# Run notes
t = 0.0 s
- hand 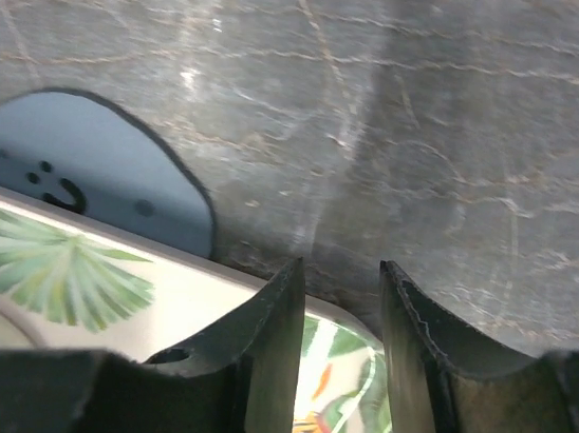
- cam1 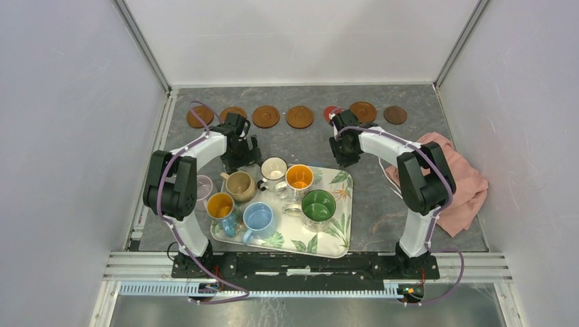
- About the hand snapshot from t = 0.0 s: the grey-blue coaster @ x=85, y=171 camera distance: 161 mm.
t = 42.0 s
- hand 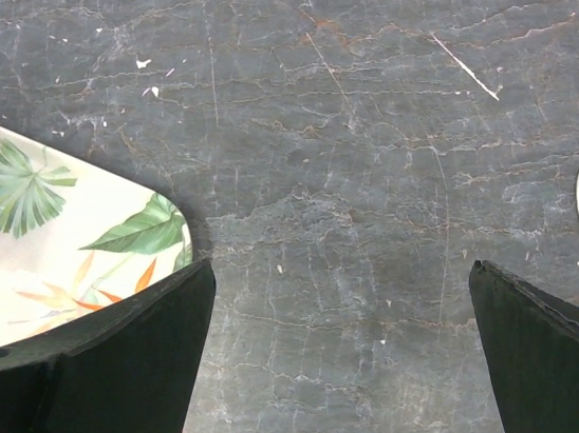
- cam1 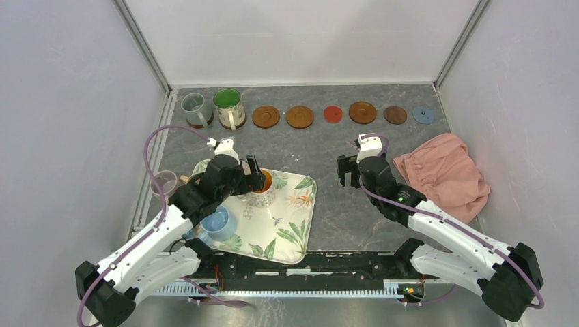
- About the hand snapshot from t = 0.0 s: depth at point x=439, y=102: 130 mm.
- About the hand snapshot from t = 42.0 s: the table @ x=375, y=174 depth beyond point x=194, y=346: 167 mm.
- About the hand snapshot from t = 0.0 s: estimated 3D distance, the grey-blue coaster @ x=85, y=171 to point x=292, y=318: 94 mm.
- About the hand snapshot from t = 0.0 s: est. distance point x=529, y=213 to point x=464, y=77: 52 mm.
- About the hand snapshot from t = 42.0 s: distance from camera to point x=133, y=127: 337 mm.
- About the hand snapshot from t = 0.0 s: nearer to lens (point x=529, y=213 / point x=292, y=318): Point x=292, y=318.
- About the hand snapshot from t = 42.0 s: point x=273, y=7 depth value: 340 mm.
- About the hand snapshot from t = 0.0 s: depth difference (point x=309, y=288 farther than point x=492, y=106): 47 mm.
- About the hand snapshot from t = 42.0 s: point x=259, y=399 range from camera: 283 mm.
